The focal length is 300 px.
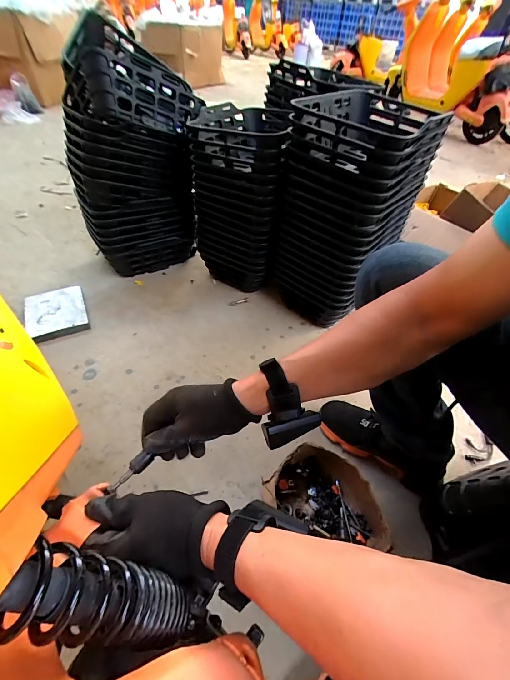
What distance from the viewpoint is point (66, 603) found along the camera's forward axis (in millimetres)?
180

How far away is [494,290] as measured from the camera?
260 millimetres

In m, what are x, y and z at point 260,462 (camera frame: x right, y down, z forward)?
(0.012, 0.258, 0.635)

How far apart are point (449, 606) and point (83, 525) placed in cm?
30.0

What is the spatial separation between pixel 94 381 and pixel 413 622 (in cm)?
77.0

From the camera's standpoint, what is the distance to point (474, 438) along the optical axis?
0.703 meters

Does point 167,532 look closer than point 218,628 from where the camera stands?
Yes

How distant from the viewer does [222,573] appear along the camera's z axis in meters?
0.240

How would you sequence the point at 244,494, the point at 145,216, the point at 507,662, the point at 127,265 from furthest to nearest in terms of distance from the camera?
the point at 127,265 → the point at 145,216 → the point at 244,494 → the point at 507,662

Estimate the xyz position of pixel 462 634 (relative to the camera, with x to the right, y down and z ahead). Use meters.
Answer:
(0.101, 0.143, 0.146)

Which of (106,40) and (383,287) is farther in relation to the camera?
(106,40)

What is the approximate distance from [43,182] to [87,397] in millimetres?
1355

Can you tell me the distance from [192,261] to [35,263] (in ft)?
1.806

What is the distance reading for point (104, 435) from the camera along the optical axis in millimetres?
652

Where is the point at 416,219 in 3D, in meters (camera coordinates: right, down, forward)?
(0.583, -0.437, 1.086)

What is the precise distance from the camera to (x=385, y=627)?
16.0cm

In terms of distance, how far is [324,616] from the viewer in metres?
0.177

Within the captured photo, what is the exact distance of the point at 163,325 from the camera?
882 mm

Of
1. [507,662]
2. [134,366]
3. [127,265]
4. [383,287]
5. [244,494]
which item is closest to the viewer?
[507,662]

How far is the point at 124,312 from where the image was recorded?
3.014 feet

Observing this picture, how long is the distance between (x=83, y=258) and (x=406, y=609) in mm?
1266

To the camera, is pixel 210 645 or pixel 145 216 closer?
pixel 210 645

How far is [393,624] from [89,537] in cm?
26.1
